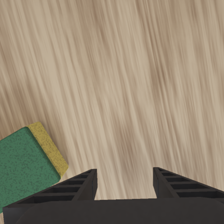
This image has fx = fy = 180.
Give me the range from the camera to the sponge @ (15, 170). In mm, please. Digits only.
180
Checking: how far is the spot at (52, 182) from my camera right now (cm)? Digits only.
17.9
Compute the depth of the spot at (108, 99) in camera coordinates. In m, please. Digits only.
0.195
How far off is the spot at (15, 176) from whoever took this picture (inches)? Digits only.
7.1
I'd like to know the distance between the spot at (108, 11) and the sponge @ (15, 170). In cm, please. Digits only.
18.3
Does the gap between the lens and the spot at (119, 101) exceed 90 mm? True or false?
true
